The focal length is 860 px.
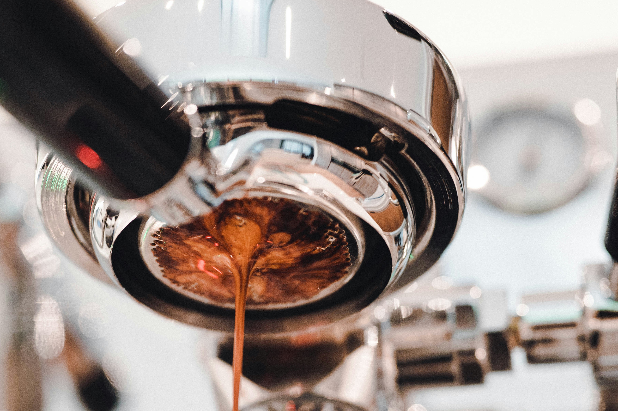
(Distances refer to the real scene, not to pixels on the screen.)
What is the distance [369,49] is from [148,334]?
0.27 metres

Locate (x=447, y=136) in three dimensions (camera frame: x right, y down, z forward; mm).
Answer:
(44, -22, 279)

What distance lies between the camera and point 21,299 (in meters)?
0.51

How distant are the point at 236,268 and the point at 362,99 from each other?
9 centimetres

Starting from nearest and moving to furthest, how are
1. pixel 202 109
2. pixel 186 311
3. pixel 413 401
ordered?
pixel 202 109, pixel 186 311, pixel 413 401

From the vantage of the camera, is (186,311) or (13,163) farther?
(13,163)

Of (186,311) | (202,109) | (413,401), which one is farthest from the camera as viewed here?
(413,401)

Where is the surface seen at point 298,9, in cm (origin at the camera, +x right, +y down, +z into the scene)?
(0, -6, 27)

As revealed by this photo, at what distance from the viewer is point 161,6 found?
0.27m

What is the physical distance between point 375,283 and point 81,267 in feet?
0.38

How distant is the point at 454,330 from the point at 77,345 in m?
0.22

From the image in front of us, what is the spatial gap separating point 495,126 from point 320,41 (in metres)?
0.29

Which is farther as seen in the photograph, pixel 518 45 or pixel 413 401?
pixel 518 45

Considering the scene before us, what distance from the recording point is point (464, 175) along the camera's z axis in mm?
290

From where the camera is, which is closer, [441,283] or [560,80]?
[441,283]

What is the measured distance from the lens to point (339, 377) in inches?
15.1

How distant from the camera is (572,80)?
54 centimetres

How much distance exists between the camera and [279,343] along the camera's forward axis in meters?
0.41

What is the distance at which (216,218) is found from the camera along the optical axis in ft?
0.96

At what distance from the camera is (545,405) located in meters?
0.41

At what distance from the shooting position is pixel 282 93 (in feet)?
0.83

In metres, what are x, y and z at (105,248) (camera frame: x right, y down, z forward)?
(-0.07, 0.01, 0.29)
